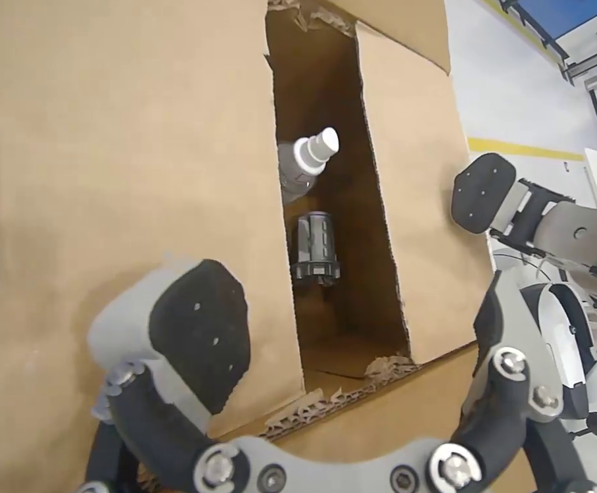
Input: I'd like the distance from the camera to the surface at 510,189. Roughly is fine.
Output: Looks like 0.2 m.
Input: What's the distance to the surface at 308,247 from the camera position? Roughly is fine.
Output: Roughly 0.3 m.
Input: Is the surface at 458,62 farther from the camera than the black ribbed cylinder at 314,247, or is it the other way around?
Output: It's the surface at 458,62.
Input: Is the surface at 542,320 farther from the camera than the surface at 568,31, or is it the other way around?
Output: The surface at 568,31 is the farther one.
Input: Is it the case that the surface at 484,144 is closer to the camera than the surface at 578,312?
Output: No.
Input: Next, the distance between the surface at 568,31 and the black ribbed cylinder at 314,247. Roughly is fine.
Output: It comes to 5.5 m.
